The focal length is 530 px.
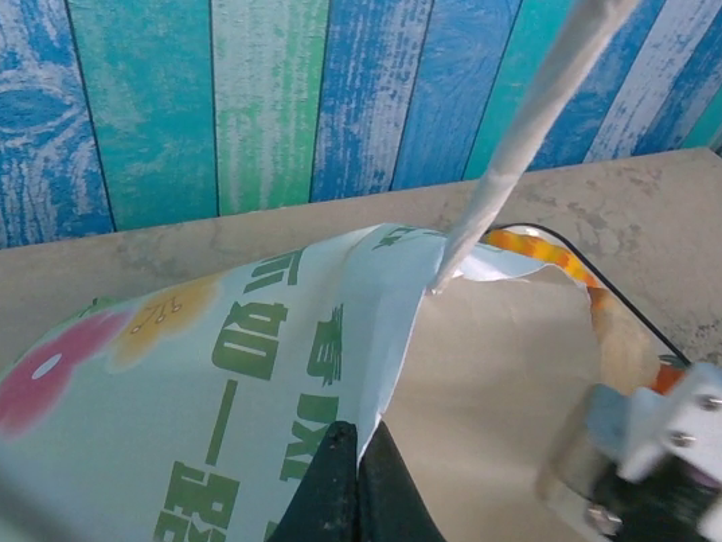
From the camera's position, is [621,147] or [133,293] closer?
[133,293]

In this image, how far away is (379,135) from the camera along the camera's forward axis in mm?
527

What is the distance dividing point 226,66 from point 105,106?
0.324 feet

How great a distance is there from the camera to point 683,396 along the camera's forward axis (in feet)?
0.36

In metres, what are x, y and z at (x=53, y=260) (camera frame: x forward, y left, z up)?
(0.425, 0.254, 0.009)

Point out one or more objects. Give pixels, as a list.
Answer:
- paper bag (230, 374)
- white loop handle (533, 119)

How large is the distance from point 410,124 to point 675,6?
0.32m

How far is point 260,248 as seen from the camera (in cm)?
47.3

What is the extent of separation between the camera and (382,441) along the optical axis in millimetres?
81

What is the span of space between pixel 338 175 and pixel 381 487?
0.49m

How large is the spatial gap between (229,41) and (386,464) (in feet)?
1.32

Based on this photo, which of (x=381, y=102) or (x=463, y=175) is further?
(x=463, y=175)

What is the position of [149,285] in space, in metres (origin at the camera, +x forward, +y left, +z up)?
(0.424, 0.172, -0.012)

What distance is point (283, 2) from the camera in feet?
1.31

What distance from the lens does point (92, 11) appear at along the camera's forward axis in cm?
35.2

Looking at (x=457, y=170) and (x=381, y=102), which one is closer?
(x=381, y=102)

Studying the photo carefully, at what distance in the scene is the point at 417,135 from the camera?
1.795 feet

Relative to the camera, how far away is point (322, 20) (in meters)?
0.42
